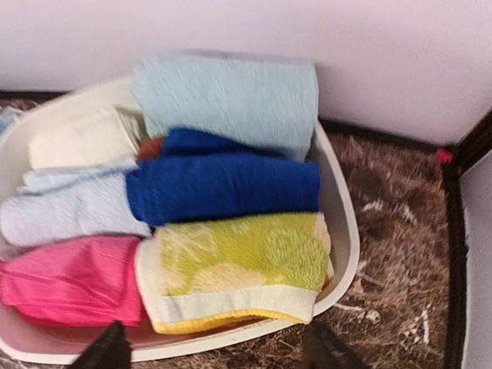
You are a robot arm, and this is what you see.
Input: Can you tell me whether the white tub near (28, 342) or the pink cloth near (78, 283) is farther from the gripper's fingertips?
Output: white tub
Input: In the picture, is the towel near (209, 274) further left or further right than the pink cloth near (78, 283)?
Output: right
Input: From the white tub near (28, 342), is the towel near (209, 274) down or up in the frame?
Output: up
